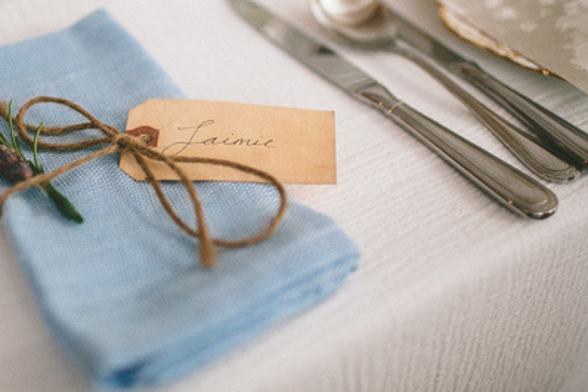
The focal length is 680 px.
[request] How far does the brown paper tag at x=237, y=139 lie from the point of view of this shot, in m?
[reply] about 0.339 m
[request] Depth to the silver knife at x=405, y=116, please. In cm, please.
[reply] about 36.5 cm
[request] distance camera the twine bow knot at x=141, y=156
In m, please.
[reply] about 0.321 m
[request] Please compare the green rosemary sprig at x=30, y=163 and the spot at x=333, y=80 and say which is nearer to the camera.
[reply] the green rosemary sprig at x=30, y=163
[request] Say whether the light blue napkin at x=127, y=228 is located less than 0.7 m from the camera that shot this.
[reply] yes
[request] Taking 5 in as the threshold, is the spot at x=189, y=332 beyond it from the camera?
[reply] yes
